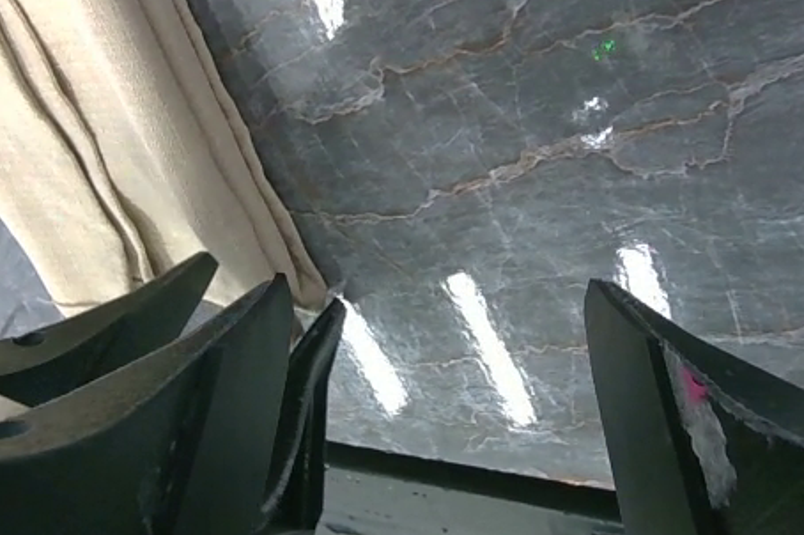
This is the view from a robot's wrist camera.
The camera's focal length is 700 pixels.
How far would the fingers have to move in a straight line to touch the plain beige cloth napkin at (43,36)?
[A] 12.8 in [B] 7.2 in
B

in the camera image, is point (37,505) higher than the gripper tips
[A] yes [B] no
B

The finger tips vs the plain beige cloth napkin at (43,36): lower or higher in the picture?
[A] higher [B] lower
B

